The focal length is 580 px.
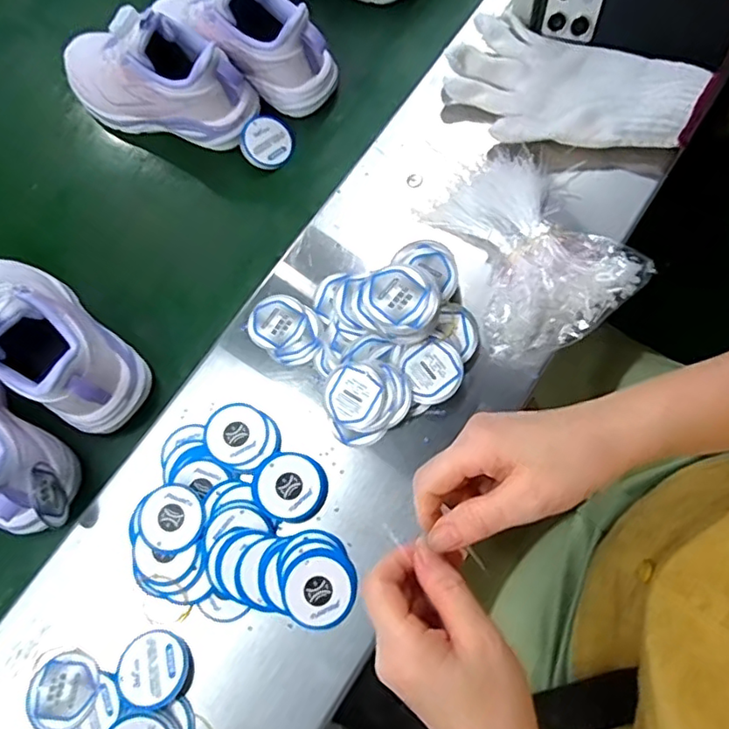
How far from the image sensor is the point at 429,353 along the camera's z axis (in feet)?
1.42

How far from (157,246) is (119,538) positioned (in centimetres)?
26.9

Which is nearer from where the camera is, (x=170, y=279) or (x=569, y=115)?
(x=569, y=115)

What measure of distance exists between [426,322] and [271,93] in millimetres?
297

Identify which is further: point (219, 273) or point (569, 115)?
point (219, 273)

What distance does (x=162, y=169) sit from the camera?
0.57 meters

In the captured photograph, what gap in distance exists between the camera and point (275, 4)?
0.53 m

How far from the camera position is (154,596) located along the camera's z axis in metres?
0.42

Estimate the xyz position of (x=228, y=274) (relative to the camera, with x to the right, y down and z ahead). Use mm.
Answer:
(-125, -83, 533)

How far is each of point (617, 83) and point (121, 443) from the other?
0.52 m

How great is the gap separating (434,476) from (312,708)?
0.20 m

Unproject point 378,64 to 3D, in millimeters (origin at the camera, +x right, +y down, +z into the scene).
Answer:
(15, -306, 587)

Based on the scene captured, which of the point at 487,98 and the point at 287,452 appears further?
the point at 487,98

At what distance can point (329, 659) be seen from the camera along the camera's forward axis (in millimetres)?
395

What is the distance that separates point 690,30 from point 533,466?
437 millimetres

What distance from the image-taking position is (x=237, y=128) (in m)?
0.55

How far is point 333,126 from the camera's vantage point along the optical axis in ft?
1.87

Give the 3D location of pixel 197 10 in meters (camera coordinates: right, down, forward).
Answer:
(-0.155, -0.328, 0.535)

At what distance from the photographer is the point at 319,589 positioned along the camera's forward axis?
399mm

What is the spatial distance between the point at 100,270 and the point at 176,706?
0.38 metres

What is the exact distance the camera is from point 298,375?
45.9cm

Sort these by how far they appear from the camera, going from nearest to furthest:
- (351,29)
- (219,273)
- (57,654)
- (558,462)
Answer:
(558,462) < (57,654) < (219,273) < (351,29)

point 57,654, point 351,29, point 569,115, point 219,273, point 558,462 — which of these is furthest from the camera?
point 351,29
